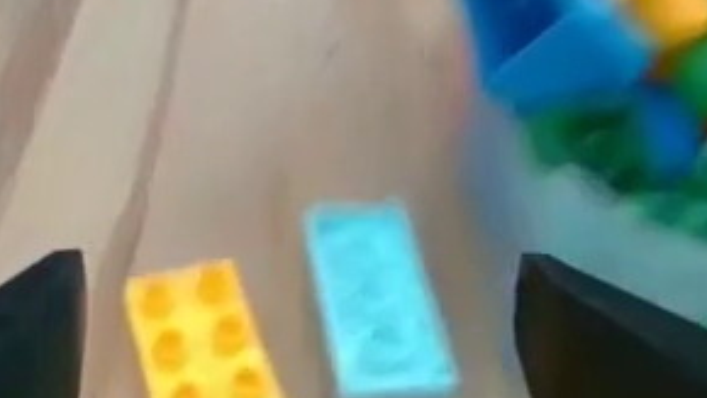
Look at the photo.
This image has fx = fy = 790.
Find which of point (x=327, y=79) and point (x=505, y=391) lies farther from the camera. point (x=327, y=79)
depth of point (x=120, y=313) 9.0 in
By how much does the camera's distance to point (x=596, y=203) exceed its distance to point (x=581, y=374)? 3.6 in
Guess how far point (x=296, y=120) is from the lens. 11.6 in
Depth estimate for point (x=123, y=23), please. 12.5 in
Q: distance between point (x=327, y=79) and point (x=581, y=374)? 9.1 in
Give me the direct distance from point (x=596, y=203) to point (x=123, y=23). 8.4 in
